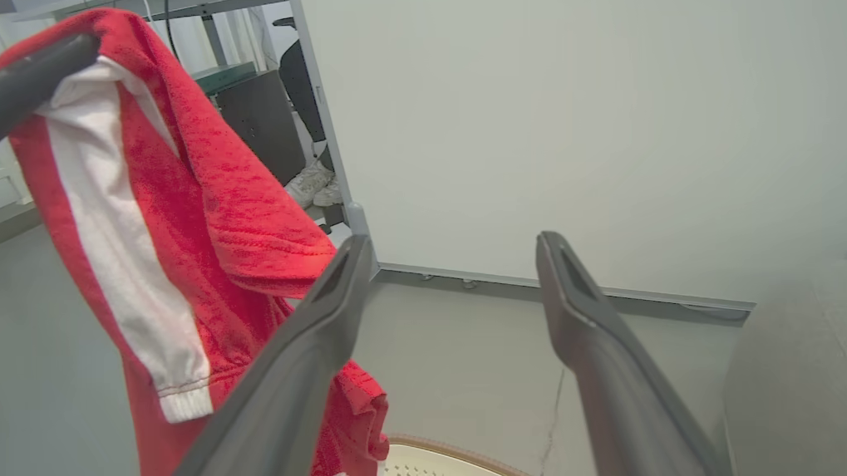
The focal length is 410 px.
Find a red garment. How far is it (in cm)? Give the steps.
Pixel: (189, 244)
Edge pixels: (66, 266), (277, 183)
Size in pixels = √((277 - 66)² + (266 - 183)²) = 227 px
Real size ≈ 9.2 cm
Distance from the camera = focal length · real size / size in pixels = 410 · 9.2 / 227 = 16.6 cm
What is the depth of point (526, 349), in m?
0.81
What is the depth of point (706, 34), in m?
0.57
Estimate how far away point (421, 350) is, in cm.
84.1
